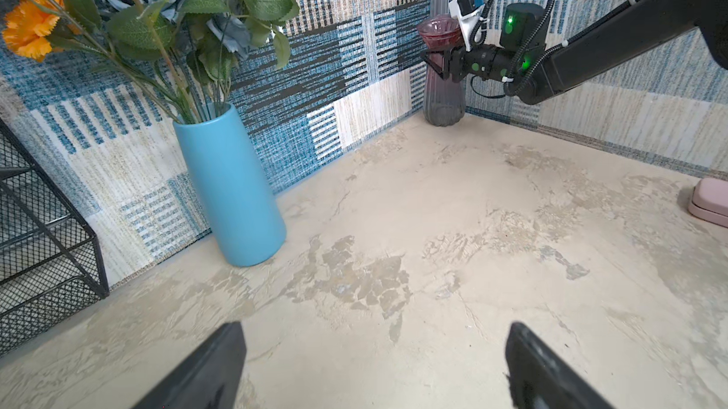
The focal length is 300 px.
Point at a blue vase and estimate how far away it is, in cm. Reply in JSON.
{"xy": [224, 164], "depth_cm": 36.7}
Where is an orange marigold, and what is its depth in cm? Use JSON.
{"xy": [31, 24], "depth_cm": 27.6}
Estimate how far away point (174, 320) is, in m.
0.40
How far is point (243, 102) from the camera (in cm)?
52.7
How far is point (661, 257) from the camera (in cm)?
39.2
